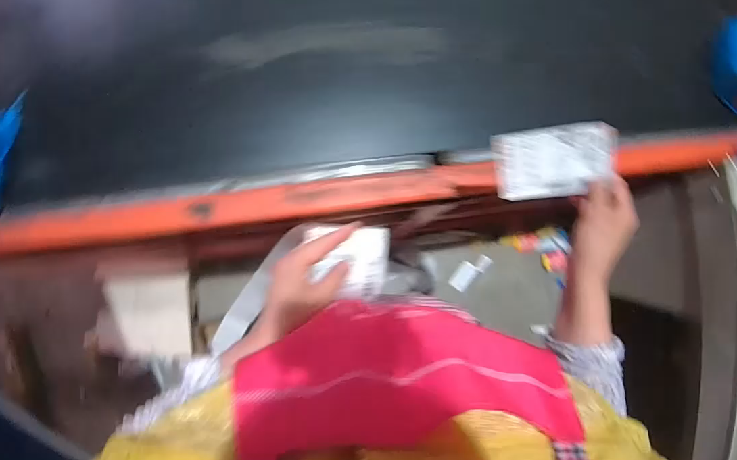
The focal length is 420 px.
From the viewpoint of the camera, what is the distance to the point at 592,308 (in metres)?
0.385

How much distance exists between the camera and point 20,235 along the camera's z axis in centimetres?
54.5

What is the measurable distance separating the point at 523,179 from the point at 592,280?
0.445 feet

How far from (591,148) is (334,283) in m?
0.310

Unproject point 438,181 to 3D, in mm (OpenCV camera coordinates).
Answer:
(102, -70, 600)

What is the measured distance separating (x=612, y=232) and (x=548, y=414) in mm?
224

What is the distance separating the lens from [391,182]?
0.607m

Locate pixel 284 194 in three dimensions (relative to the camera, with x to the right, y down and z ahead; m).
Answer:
(-0.121, -0.051, 0.591)

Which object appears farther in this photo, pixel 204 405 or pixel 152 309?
pixel 152 309

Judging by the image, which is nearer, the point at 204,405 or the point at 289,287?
the point at 204,405

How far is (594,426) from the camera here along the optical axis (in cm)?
23.4

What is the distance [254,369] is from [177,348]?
3.672ft

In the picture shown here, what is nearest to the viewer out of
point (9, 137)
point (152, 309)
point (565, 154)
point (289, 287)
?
point (289, 287)

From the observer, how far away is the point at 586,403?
0.257 metres

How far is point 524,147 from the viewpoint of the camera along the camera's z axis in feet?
1.371

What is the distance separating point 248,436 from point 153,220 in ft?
1.444

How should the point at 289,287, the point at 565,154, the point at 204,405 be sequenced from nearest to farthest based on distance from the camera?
the point at 204,405 → the point at 289,287 → the point at 565,154

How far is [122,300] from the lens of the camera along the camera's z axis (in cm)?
120.1

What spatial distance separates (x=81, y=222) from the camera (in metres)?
0.551

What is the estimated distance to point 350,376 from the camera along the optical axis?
0.873 feet

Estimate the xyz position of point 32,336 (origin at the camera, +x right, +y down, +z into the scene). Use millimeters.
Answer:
(-1460, 509, 1335)

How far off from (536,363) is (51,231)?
2.344ft
